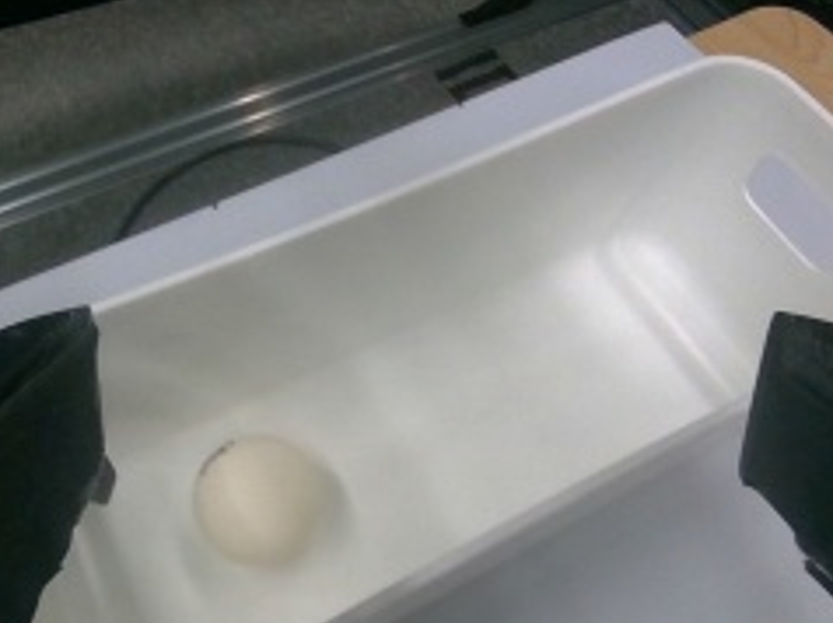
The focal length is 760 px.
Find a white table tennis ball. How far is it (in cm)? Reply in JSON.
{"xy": [260, 495], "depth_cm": 26.4}
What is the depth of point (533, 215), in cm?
26.2
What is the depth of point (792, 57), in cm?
40.3
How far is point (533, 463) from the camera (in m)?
0.269
